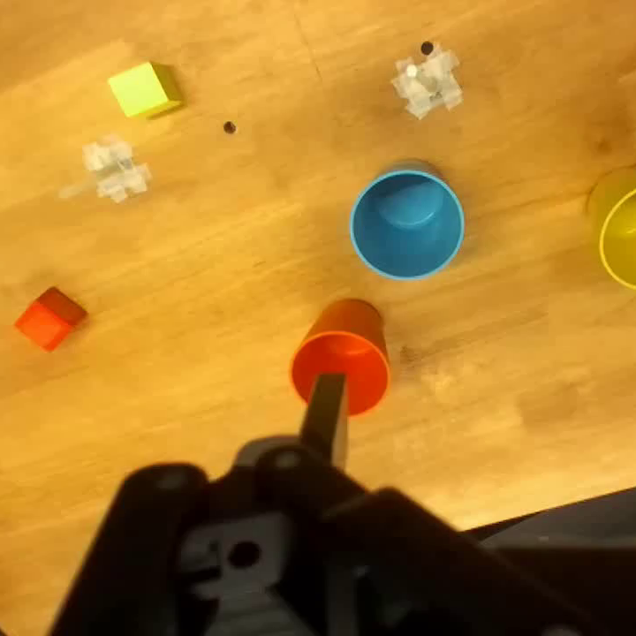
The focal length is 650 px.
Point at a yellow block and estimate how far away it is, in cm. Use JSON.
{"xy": [144, 90], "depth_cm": 45.9}
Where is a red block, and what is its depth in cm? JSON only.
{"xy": [49, 319], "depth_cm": 54.3}
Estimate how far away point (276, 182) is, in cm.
51.5
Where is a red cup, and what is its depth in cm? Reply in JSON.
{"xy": [348, 321], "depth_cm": 49.8}
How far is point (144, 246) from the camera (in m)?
0.543
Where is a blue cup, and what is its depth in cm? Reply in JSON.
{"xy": [407, 224], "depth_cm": 52.0}
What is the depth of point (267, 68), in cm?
47.8
